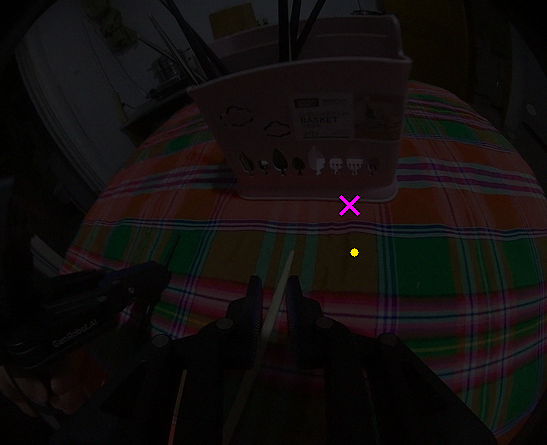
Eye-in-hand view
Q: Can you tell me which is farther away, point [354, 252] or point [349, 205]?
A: point [349, 205]
